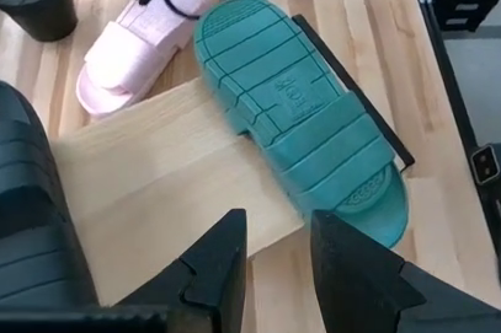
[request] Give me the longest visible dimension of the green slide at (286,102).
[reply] 28.4 centimetres
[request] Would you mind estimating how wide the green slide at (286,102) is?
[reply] 9.6 centimetres
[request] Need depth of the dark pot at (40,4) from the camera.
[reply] 55.1 centimetres
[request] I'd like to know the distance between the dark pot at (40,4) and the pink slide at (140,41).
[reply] 14.8 centimetres
